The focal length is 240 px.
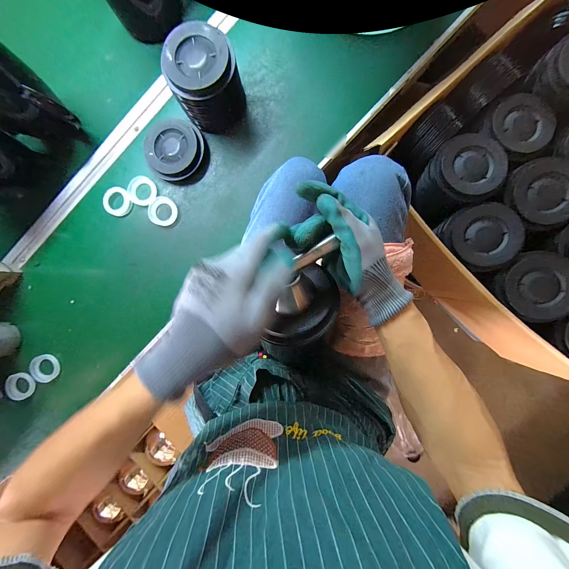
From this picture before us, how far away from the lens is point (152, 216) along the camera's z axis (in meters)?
0.511

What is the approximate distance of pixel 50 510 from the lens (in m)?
0.200

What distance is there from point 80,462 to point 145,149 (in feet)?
1.726

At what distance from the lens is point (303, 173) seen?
36.3cm

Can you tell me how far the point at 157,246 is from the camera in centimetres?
51.6

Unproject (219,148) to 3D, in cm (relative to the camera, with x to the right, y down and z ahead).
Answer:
(-13.4, -27.9, 50.3)

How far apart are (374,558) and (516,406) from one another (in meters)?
1.621

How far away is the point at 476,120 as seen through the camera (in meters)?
0.455

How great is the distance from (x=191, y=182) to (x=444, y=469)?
61.2cm

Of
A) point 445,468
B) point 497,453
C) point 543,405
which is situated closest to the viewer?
point 497,453

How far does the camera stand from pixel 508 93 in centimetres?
44.1

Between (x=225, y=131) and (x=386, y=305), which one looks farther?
(x=225, y=131)

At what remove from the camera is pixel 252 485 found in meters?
0.209

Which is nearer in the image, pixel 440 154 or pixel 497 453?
pixel 497 453

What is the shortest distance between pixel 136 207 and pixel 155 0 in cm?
40.0

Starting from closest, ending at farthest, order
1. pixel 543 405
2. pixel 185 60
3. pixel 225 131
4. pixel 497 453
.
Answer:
pixel 497 453, pixel 185 60, pixel 225 131, pixel 543 405

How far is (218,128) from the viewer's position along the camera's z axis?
0.494 metres

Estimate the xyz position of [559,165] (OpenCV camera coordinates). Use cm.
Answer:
(48.0, -20.8, 42.6)

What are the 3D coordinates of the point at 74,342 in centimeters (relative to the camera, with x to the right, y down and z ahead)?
(-47.9, 13.2, 55.7)

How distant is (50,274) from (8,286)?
0.106m

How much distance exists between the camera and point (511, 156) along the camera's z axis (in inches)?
17.06

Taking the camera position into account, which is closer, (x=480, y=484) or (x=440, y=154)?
(x=480, y=484)

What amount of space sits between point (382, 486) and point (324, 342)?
7.97 inches
